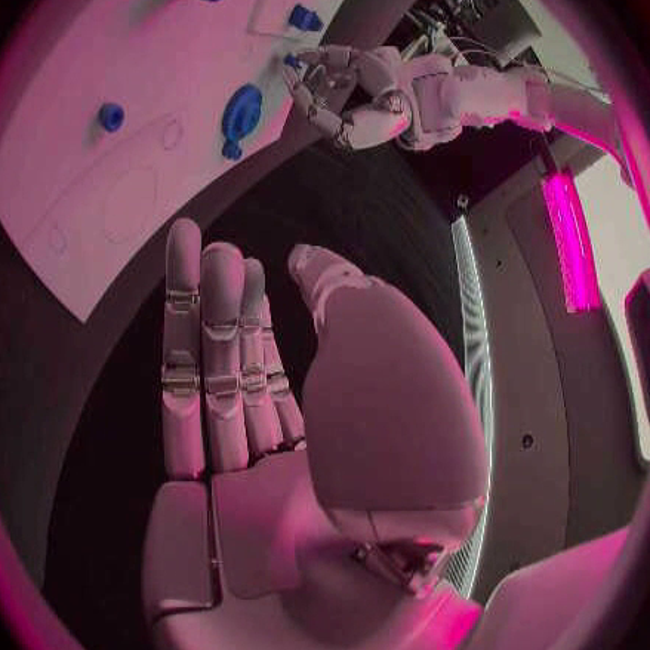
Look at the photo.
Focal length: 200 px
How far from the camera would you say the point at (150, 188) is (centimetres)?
Roughly 12 centimetres
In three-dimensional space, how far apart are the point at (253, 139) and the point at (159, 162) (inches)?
Roughly 7 inches
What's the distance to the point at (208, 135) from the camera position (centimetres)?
Roughly 15 centimetres
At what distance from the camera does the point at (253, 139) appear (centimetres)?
Roughly 25 centimetres
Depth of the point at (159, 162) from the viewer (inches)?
Roughly 5 inches
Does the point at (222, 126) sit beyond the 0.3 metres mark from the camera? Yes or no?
No
